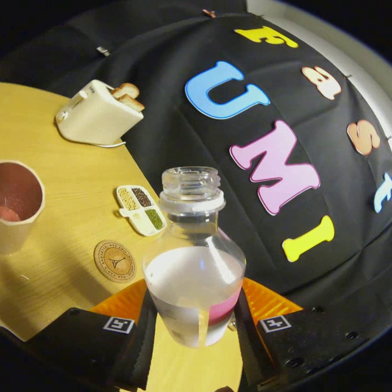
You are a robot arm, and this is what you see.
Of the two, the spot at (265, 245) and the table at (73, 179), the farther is the spot at (265, 245).
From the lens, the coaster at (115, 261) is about 10.7 inches away.
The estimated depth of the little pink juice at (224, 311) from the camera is 3.6 inches.
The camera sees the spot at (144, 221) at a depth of 16.9 inches.
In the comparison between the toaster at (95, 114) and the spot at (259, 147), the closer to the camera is the toaster at (95, 114).
